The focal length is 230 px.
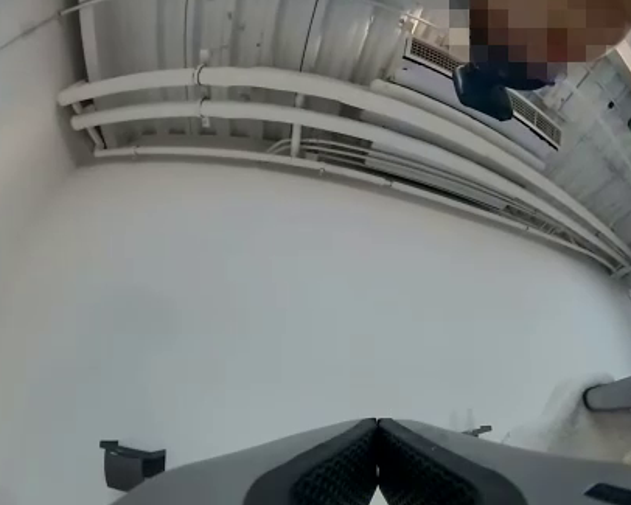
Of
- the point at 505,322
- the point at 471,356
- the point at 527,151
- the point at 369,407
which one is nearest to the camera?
the point at 369,407

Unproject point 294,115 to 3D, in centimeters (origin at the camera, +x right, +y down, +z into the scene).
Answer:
(-14.4, -79.0, 134.8)

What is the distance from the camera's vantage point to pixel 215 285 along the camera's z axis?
101.2cm

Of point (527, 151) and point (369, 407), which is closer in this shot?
point (369, 407)

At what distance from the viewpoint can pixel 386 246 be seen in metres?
1.314

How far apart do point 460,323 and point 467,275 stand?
39.2 centimetres

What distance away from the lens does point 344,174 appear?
5.180 feet

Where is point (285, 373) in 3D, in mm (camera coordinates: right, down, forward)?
(-128, 439, 802)

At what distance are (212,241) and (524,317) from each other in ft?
6.393

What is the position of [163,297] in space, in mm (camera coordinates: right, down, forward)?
(-646, 161, 945)

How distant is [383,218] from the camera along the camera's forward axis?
1473 millimetres

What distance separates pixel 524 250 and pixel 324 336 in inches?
80.95

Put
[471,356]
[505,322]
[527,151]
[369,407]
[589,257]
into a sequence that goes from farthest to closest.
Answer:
[589,257] → [527,151] → [505,322] → [471,356] → [369,407]

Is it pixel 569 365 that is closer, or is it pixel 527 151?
pixel 569 365

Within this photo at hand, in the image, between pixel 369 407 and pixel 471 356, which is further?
pixel 471 356

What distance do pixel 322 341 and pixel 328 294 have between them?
22.7 centimetres

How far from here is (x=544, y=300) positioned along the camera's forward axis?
1289 mm

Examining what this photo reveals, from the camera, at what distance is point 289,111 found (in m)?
1.327

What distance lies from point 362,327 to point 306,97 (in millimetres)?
1566

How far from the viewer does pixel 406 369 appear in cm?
85.2

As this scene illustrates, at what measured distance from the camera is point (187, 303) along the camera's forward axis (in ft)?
3.085

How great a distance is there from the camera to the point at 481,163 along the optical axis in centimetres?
151.6

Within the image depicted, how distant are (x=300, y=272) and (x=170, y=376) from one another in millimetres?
685
